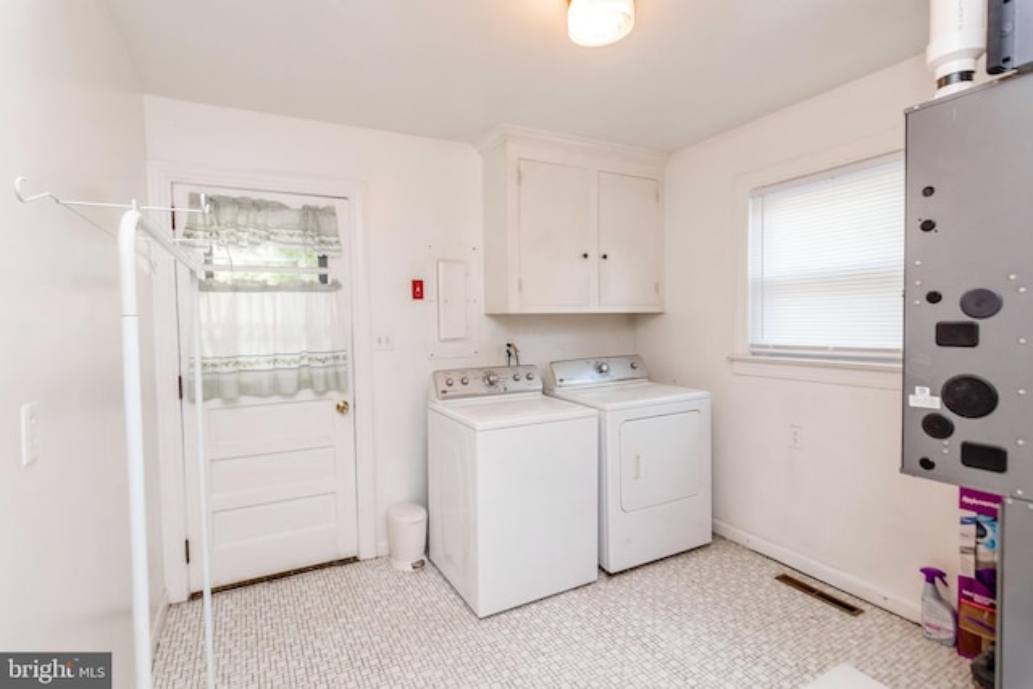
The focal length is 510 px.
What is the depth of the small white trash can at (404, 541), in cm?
280.9
